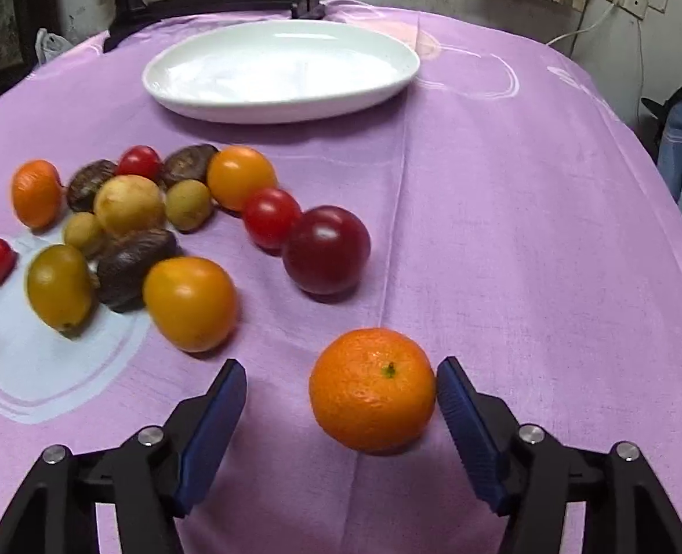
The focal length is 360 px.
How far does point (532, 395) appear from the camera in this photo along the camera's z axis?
0.420 ft

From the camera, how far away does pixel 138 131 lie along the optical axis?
24.2cm

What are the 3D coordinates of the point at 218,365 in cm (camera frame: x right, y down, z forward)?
(-5.0, 3.6, 13.8)

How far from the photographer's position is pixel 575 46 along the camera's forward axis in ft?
2.423

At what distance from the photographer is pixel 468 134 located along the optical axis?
242 millimetres

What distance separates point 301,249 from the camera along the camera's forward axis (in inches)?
5.71

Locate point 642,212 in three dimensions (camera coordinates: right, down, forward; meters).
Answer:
(0.248, -0.052, 0.212)

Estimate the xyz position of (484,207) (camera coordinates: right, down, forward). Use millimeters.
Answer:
(84, -40, 195)

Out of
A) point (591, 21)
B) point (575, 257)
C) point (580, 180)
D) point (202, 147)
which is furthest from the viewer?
point (591, 21)

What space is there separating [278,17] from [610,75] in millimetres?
1043

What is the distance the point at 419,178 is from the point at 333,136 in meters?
0.073

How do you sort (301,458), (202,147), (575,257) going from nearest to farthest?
1. (301,458)
2. (575,257)
3. (202,147)

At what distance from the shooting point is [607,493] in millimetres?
51

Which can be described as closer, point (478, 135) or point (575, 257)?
point (575, 257)

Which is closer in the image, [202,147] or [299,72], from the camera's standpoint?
[202,147]

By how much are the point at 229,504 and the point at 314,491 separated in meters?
0.031

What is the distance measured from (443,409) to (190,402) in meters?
0.077

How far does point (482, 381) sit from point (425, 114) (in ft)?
0.693

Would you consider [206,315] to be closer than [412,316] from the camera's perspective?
Yes

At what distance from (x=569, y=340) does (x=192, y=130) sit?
11.15 inches

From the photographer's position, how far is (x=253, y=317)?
0.500ft

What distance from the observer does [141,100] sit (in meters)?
0.274

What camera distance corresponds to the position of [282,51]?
33.8 centimetres
